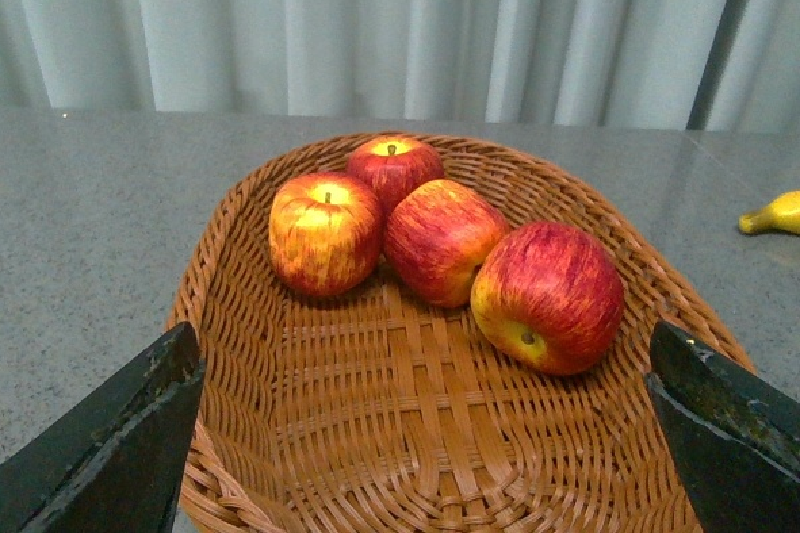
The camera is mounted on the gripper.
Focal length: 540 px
<question>Determine if the end effector, advanced 40 mm along its pointing direction, would still be short of the brown woven wicker basket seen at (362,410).</question>
<answer>yes</answer>
<question>Which direction and how far sideways to align the fingertips with the brown woven wicker basket in millimeters? Use signs: + is left.</question>
<answer>11</answer>
<question>In the image seen by the wrist camera, must the arm shift upward or downward to aim at the brown woven wicker basket?</question>
<answer>down</answer>
